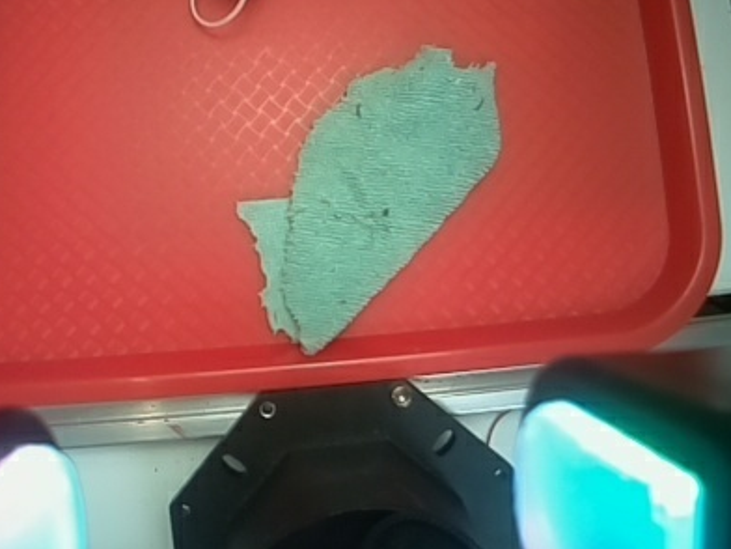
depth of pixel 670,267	0.30 meters
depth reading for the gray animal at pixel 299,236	Gray animal not found
